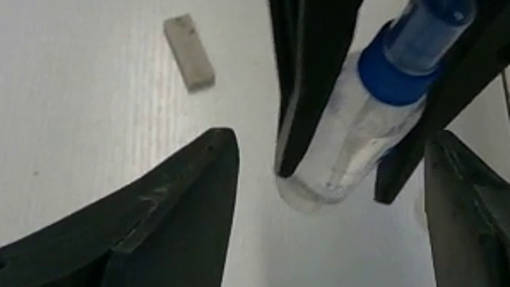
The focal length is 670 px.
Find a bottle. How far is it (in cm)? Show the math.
Location: (380, 87)
Opposite edges: (341, 75), (417, 118)
Span in the image = √((417 - 341)² + (118 - 75)²) = 87 px
Physical span ≈ 2.8 cm
Distance from the camera = focal length × physical span / span in the image = 670 × 2.8 / 87 = 21.6 cm
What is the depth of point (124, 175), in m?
0.444
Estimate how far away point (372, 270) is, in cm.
45.5
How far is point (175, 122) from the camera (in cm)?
46.7
